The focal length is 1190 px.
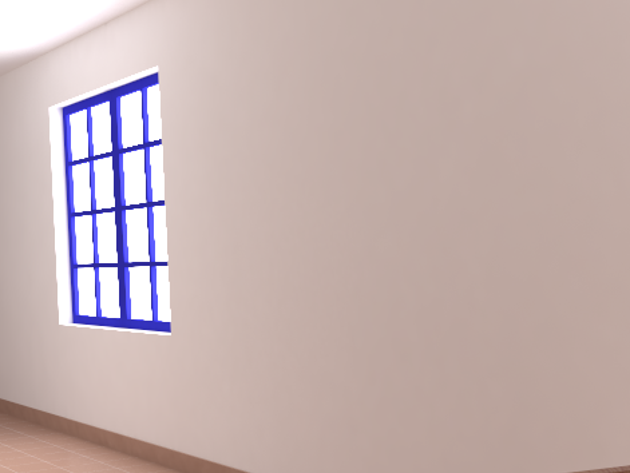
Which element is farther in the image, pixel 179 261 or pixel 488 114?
pixel 179 261

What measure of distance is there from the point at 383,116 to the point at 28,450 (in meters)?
3.57

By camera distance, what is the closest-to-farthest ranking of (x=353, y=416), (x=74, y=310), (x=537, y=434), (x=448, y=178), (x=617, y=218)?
(x=617, y=218)
(x=537, y=434)
(x=448, y=178)
(x=353, y=416)
(x=74, y=310)

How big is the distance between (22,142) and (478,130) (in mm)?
4851

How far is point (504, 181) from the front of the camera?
4.00 metres

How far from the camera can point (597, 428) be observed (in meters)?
3.69

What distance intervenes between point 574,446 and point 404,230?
108 cm

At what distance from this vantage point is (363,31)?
4.65m

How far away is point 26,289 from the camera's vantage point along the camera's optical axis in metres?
8.23

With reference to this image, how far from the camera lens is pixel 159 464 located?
6389 mm

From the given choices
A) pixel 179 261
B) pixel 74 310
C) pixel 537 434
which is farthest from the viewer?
pixel 74 310

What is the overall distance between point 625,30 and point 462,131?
779mm

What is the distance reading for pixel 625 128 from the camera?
11.7 feet

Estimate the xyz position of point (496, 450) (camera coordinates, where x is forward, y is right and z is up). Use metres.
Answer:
(4.08, 0.61, -0.73)

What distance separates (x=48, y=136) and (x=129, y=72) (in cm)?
138

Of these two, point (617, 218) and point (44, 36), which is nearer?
point (617, 218)

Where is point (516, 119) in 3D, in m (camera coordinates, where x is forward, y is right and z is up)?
(3.94, 0.65, 0.38)

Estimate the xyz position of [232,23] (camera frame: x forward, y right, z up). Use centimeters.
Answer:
(553, -39, 100)

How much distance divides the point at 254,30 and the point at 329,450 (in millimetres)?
1897

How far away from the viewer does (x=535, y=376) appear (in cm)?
391

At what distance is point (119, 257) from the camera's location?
7012 mm

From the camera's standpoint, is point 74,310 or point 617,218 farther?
point 74,310

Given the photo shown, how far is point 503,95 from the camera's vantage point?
3.99 meters
